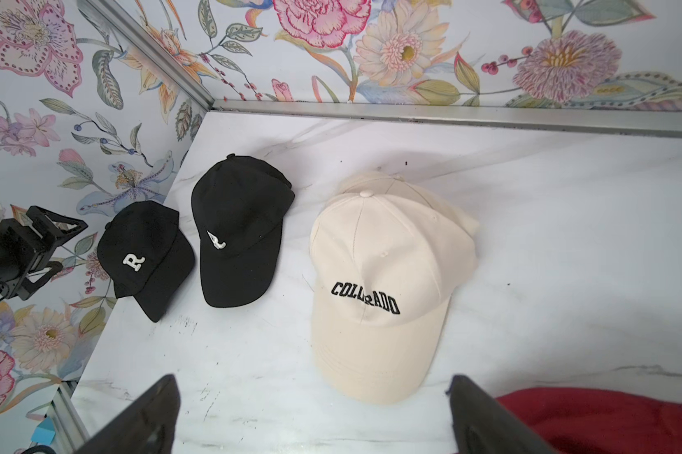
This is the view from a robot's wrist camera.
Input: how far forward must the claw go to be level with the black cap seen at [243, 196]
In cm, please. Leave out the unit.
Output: 33.3
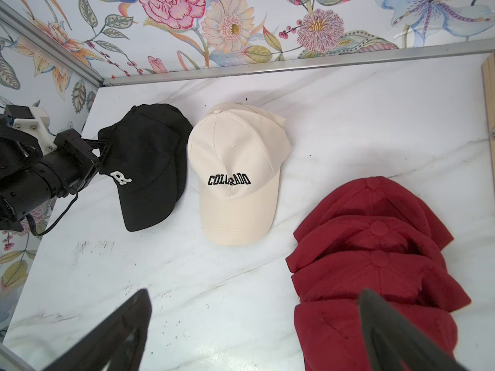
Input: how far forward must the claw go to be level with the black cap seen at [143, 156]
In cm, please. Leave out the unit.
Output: 36.8
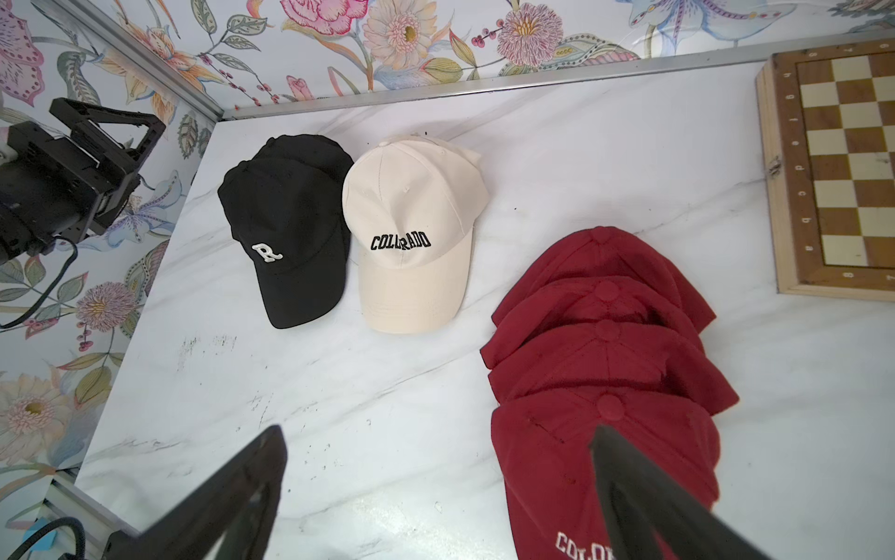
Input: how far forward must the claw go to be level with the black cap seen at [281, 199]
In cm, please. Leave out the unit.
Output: 34.0
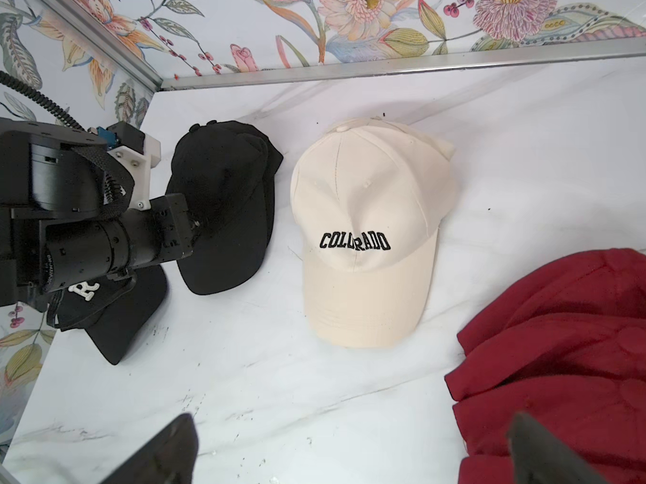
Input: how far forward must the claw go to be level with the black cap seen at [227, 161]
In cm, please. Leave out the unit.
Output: 40.7
